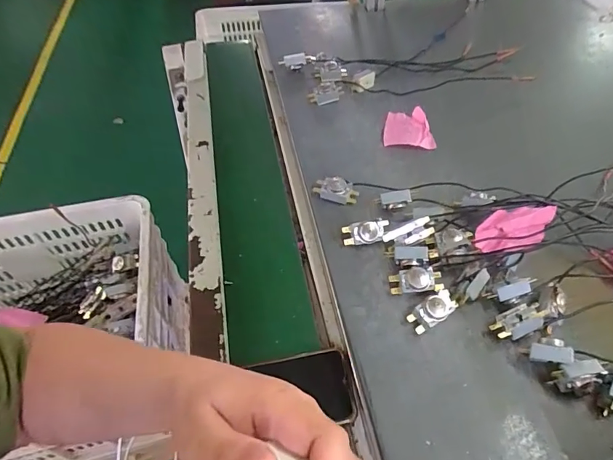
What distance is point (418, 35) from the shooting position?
94.9cm

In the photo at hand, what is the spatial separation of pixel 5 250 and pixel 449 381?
0.82 meters

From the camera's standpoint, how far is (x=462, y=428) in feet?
1.21

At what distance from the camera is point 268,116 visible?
28.72 inches

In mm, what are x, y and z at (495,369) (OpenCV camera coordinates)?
(190, 139, 399)

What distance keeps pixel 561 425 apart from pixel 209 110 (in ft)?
2.33

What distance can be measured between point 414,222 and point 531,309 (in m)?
0.16

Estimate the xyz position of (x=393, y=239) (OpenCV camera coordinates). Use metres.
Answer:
(0.106, 0.011, 0.495)

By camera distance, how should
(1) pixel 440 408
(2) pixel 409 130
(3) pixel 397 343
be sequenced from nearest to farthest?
(1) pixel 440 408
(3) pixel 397 343
(2) pixel 409 130

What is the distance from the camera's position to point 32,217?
781mm

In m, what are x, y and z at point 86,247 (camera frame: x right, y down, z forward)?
(-0.419, 0.032, 0.854)

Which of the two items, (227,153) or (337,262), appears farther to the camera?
(227,153)

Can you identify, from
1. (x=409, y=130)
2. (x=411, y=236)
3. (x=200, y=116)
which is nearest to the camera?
(x=411, y=236)

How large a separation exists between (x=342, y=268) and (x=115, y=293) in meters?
0.42

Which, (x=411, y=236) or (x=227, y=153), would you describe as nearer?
(x=411, y=236)

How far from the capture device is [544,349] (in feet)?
1.25

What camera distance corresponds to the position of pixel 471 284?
17.15 inches

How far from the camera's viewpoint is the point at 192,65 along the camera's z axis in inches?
33.13

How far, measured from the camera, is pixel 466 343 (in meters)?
0.42

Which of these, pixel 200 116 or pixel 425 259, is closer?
pixel 425 259

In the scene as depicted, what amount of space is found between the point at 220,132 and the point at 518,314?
0.56 metres

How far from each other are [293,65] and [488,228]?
1.511ft

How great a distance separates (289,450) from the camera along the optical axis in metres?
0.19
